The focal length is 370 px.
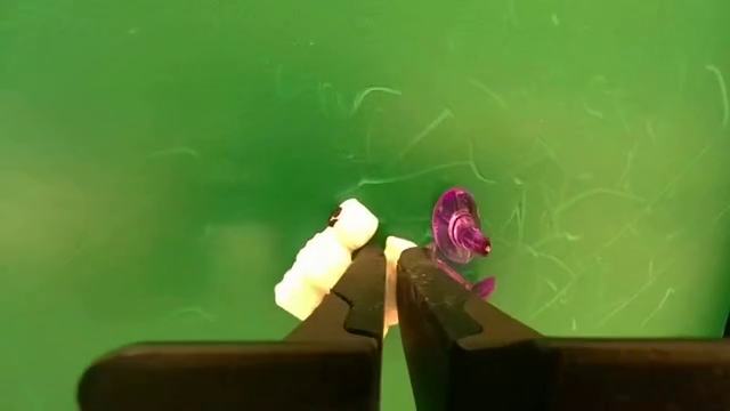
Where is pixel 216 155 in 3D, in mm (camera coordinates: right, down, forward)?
(-40, -13, 100)

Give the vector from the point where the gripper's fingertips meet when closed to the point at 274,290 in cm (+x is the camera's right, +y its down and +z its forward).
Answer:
(-3.7, 0.8, 0.3)

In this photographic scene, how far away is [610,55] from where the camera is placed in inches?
4.09

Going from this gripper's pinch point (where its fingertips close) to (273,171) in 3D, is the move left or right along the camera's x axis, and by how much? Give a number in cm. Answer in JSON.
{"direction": "left", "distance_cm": 3.5}

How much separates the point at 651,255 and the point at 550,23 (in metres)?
0.084

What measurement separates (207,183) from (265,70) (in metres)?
0.034

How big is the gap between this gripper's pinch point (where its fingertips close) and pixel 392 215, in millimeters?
15

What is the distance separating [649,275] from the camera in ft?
0.410

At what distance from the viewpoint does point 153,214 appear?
10.3 centimetres

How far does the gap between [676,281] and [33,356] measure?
0.684ft

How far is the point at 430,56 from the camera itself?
0.326ft

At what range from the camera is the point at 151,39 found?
0.092m

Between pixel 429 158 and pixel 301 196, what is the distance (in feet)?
0.125

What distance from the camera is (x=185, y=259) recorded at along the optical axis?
107 millimetres

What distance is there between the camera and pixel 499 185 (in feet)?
0.364

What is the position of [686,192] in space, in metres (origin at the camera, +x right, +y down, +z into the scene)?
(0.104, -0.004, 0.118)

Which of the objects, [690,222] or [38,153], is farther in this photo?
[690,222]

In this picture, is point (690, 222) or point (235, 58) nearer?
point (235, 58)

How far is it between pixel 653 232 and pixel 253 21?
138 mm

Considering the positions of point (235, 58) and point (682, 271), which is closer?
point (235, 58)

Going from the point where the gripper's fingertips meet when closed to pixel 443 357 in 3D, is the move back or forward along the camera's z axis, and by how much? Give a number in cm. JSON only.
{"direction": "back", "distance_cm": 4.5}

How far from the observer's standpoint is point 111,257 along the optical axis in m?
0.105

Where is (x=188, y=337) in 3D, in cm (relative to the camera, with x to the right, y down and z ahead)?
(-5.4, 4.1, 11.3)

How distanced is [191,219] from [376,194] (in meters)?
0.053

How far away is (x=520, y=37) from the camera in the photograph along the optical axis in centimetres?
10.0
